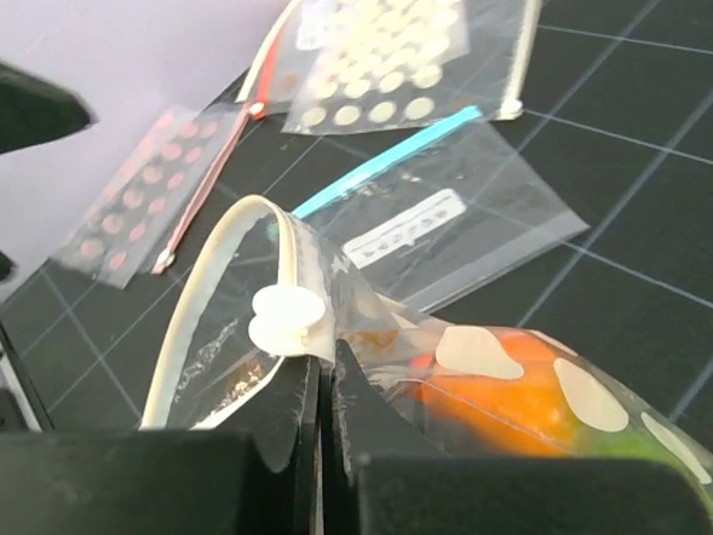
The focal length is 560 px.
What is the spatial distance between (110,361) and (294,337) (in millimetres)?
477

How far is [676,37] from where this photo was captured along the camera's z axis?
1.626 ft

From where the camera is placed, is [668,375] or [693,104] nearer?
[668,375]

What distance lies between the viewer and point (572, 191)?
0.44m

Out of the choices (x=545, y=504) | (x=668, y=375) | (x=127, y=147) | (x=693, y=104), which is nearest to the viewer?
(x=545, y=504)

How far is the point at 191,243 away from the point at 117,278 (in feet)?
0.31

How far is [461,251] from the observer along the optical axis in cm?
44.9

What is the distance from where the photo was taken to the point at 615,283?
387 millimetres

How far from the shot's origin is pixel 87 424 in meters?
0.50

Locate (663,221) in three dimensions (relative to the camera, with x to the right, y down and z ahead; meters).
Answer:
(0.215, -0.032, 0.401)

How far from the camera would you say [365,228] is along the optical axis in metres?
0.50

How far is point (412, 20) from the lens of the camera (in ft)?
2.15

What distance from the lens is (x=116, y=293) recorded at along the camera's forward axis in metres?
0.59

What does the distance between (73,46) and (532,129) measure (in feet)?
1.77

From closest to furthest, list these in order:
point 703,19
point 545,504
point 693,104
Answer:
point 545,504, point 693,104, point 703,19

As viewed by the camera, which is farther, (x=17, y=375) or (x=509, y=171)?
(x=17, y=375)

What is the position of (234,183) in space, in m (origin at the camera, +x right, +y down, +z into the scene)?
(-0.136, -0.093, 0.619)

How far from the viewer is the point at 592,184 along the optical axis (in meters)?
0.44

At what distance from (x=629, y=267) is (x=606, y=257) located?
0.02m

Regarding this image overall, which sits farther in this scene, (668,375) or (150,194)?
(150,194)

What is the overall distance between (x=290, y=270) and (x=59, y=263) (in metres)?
0.63

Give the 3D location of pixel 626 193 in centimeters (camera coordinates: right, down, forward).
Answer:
(20.1, -5.5, 42.5)

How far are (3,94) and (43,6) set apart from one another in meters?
0.56
